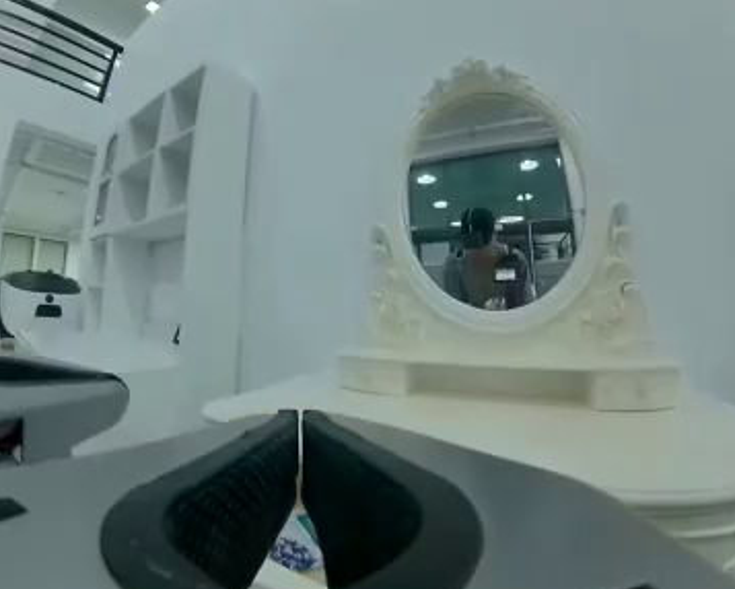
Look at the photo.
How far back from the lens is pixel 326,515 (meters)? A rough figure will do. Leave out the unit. 0.09
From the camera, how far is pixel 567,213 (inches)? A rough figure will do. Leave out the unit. 28
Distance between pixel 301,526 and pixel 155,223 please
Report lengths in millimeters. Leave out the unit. 1138
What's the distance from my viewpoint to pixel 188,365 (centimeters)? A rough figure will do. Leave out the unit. 88
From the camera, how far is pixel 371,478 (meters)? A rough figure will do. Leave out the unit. 0.08
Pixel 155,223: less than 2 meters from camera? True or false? true
